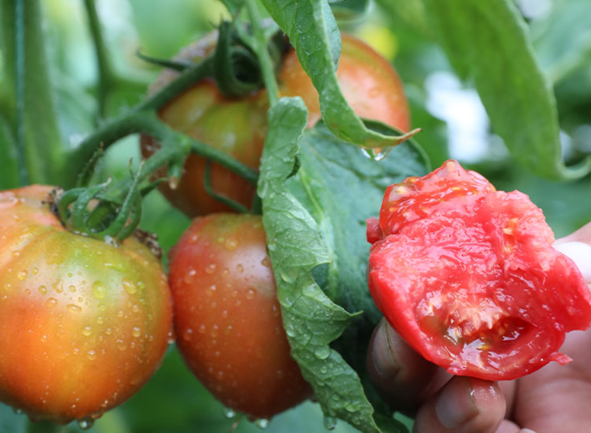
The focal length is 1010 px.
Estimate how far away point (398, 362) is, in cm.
26.3
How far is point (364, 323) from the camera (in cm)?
28.2
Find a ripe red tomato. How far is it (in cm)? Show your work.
Position in the image: (252, 118)
Opposite edges: (145, 154), (395, 70)
Size in the image = sqrt((395 - 145)^2 + (154 - 70)^2) = 264 px
True size ≈ 8.2 cm
Depth = focal length * true size / size in the image = 1010 * 8.2 / 264 = 31.4 cm
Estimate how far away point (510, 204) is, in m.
0.251
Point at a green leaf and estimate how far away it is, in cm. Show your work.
Position in the image: (312, 253)
Opposite edges: (286, 98), (342, 418)
Size in the image = sqrt((342 - 286)^2 + (418 - 98)^2) = 325 px
True size ≈ 8.4 cm
Depth = focal length * true size / size in the image = 1010 * 8.4 / 325 = 26.1 cm
